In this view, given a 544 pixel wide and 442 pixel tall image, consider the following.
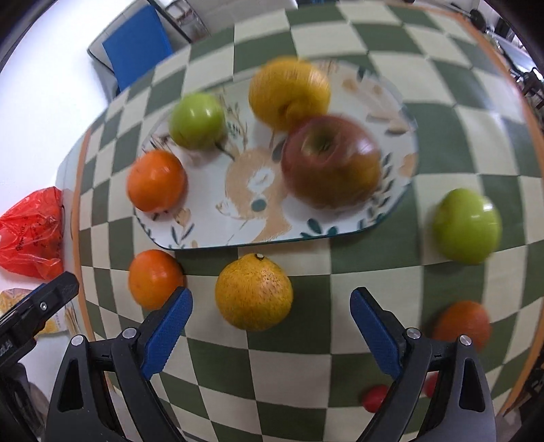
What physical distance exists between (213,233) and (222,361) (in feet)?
0.449

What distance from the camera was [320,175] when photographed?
10.4cm

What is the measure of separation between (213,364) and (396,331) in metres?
0.199

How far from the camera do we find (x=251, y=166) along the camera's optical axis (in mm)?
173

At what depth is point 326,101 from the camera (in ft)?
0.389

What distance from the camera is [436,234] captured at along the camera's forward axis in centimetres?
11.4

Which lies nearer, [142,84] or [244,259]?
[244,259]

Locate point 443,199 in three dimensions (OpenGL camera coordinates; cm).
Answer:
(12.4, 2.2, -11.0)

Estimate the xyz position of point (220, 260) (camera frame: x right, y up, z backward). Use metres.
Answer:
(-0.045, -0.027, -0.188)

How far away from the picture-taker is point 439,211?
0.113m

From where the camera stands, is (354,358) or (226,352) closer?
(354,358)

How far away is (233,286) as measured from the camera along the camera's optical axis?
12.9 cm

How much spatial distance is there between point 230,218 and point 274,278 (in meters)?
0.068

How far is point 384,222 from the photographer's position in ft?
0.478

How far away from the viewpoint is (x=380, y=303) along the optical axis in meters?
0.144

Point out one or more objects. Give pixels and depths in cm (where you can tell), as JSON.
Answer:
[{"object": "dark orange fruit", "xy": [462, 325]}, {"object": "yellow citrus", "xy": [254, 291], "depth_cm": 12.6}, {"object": "patterned plate", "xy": [258, 224], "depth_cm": 16.0}, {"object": "red apple", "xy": [332, 160], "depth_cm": 10.0}, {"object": "green apple", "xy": [468, 226]}]

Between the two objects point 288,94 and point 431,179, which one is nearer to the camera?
point 288,94

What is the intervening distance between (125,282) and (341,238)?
0.918ft
